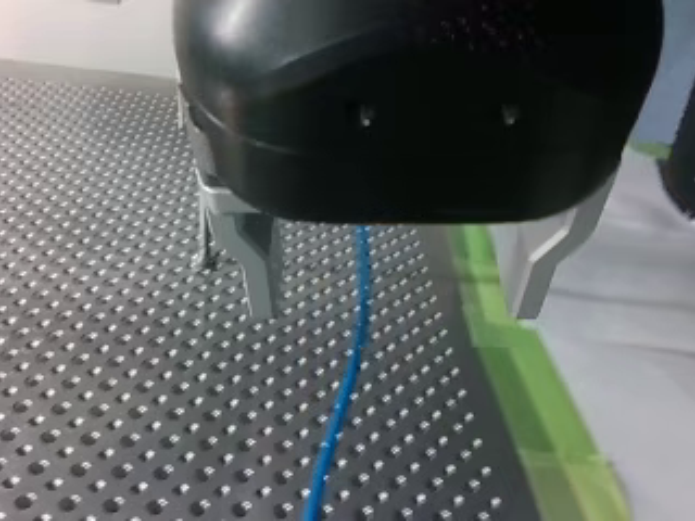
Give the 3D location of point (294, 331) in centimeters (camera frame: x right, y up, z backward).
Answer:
(-3.6, -4.7, -43.8)

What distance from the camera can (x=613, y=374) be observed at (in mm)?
452

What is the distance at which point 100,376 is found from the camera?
379mm

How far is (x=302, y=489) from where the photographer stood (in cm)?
33.2

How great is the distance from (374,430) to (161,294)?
7.11 inches

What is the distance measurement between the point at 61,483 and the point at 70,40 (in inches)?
42.79

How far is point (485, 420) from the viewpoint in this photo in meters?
0.39

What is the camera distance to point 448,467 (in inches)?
14.00

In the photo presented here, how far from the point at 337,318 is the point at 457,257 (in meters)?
0.14

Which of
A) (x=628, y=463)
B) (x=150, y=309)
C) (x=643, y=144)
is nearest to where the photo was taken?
(x=628, y=463)

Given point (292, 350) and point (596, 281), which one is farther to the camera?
point (596, 281)

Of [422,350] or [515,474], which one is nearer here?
[515,474]

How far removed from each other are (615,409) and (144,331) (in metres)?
0.30

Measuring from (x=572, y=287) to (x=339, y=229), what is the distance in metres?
0.20

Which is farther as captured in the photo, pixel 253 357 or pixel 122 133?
pixel 122 133

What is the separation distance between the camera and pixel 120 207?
0.55 meters

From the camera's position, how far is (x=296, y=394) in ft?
1.28

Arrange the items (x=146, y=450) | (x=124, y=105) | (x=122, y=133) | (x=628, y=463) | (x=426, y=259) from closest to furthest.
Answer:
(x=146, y=450), (x=628, y=463), (x=426, y=259), (x=122, y=133), (x=124, y=105)

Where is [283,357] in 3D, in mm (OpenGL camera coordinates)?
(-41, -61, -416)

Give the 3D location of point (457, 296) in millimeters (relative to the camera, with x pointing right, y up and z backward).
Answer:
(83, -27, -502)

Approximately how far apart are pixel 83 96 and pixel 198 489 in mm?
546

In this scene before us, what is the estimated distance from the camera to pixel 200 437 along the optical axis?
0.35 metres

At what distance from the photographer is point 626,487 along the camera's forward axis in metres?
0.36
